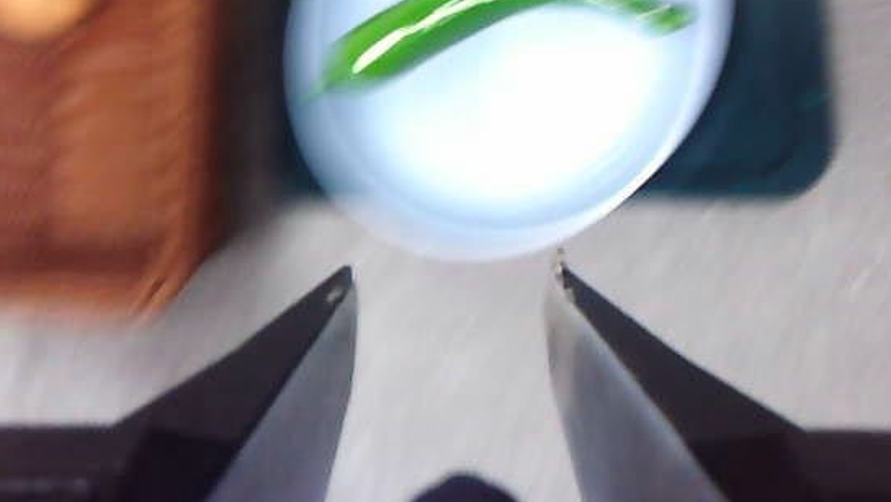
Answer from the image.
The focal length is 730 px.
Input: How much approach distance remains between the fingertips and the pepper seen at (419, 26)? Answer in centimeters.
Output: 22.3
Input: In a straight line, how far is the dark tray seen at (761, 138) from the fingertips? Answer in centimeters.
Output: 20.9
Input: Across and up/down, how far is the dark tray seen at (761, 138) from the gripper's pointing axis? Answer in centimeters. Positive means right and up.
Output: 12.1, -3.1
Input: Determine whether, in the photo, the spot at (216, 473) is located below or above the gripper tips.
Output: below
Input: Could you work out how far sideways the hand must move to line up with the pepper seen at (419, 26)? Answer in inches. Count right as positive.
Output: -0.6
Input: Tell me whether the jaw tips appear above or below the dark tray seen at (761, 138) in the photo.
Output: below
